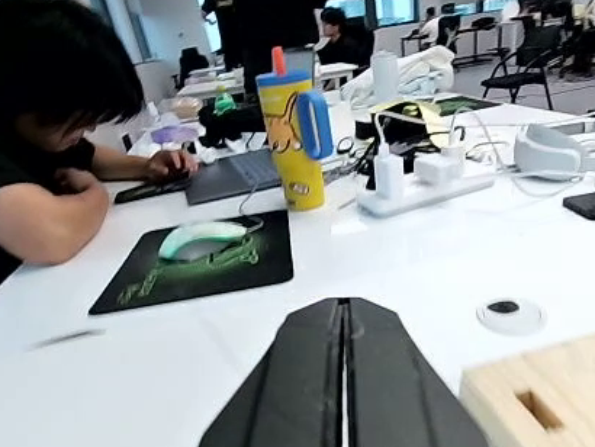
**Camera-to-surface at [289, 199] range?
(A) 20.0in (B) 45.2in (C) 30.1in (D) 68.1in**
(C)

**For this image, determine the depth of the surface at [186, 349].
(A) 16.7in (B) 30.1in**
(A)

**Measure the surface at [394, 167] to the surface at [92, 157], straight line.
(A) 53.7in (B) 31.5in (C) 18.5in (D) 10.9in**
(B)

